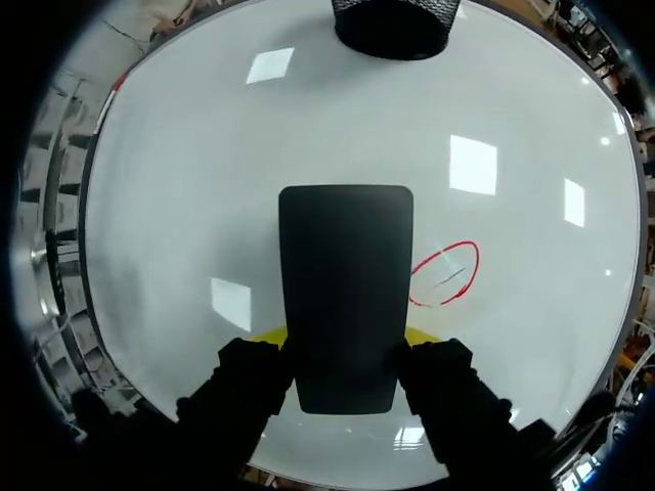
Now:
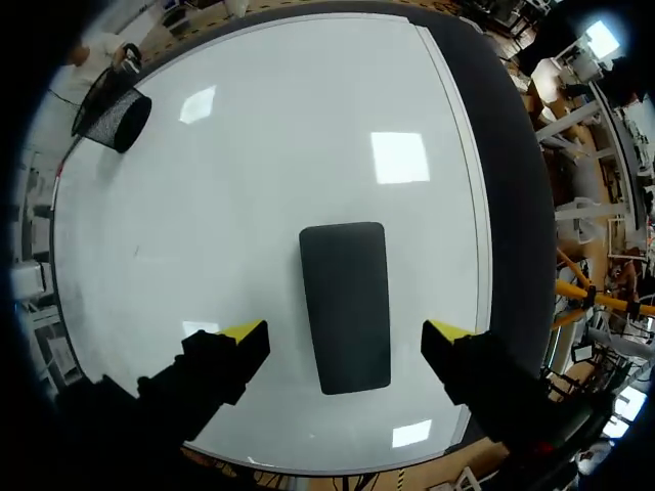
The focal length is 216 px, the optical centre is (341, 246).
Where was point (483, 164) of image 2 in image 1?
out of view
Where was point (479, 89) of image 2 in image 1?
out of view
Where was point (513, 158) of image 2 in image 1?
out of view
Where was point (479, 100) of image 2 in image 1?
out of view
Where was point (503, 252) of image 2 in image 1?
out of view
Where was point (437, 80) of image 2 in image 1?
out of view
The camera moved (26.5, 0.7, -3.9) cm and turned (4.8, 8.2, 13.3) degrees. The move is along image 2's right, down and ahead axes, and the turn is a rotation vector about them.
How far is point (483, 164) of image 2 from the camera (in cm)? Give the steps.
Same point in image 1: out of view, so can't triangulate
Depth by eye ≈ 15.7 cm
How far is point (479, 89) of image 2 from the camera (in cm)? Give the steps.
Same point in image 1: out of view, so can't triangulate
Depth by eye ≈ 15.5 cm
